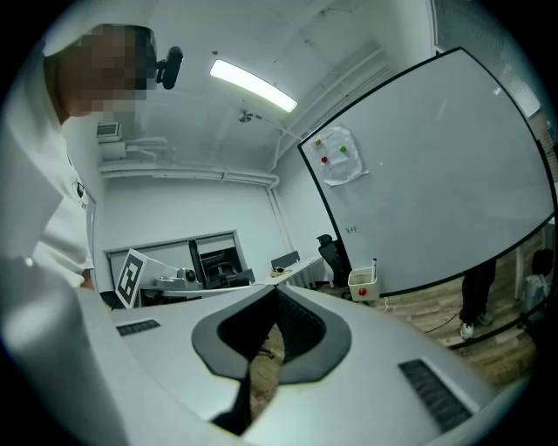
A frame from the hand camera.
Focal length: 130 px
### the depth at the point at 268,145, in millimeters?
2880 mm.

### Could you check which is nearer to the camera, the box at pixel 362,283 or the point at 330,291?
The box at pixel 362,283.

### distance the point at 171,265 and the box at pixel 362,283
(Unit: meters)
2.357 m.

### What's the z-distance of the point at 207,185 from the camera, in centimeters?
232.5 cm.

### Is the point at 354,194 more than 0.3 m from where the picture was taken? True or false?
True.

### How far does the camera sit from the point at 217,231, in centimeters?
223.5 cm.

